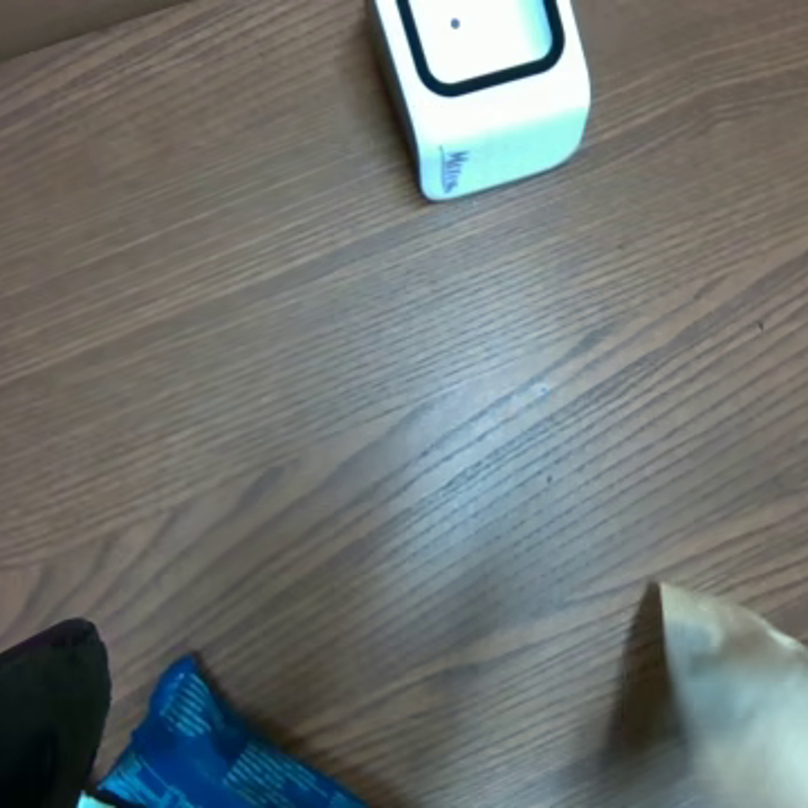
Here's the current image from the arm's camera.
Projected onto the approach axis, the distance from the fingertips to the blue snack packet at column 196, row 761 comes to 13.8 centimetres.
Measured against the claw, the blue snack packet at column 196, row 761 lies left.
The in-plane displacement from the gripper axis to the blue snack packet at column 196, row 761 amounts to 12.0 centimetres left and 19.8 centimetres down.
